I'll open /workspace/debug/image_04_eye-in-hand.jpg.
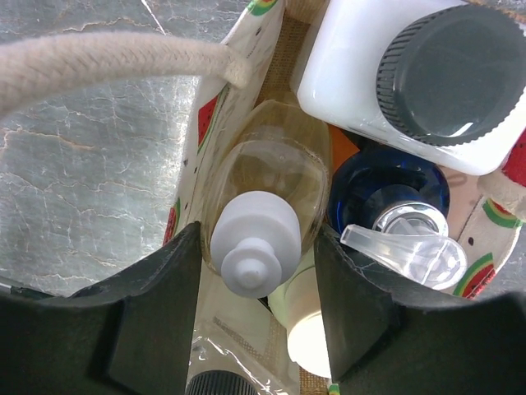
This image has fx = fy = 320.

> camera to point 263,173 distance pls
134 mm
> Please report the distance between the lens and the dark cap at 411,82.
83 mm
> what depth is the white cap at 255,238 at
111 mm
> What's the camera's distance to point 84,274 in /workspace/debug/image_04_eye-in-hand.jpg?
340 mm
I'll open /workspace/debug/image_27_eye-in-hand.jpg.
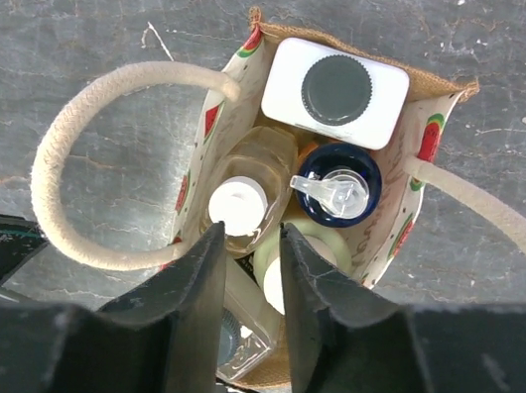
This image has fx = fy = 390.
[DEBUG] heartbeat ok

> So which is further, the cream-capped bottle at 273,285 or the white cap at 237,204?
The cream-capped bottle
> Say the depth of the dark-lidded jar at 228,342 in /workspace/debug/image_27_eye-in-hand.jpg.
224 mm
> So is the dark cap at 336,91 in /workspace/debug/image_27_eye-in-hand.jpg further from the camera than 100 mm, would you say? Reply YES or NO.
YES
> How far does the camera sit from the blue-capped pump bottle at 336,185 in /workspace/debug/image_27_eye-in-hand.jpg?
206 mm
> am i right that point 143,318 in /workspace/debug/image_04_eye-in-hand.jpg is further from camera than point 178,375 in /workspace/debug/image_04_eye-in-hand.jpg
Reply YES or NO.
NO
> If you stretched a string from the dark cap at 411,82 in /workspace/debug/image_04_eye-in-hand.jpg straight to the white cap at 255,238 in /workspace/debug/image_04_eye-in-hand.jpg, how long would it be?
66 mm
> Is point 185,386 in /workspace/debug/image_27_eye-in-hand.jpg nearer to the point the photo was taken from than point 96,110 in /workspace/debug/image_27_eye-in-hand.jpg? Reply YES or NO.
YES
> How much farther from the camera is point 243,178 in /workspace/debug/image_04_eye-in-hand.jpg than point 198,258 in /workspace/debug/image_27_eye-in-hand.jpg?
28 mm
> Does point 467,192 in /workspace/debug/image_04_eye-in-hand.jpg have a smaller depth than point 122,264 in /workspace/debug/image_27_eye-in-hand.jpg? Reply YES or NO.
YES
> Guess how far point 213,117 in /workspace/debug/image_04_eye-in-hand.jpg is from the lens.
135 mm
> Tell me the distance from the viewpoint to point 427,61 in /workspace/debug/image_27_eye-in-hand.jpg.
353 mm
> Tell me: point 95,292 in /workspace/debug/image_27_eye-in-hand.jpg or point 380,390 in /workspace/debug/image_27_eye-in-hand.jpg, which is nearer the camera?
Point 380,390 in /workspace/debug/image_27_eye-in-hand.jpg
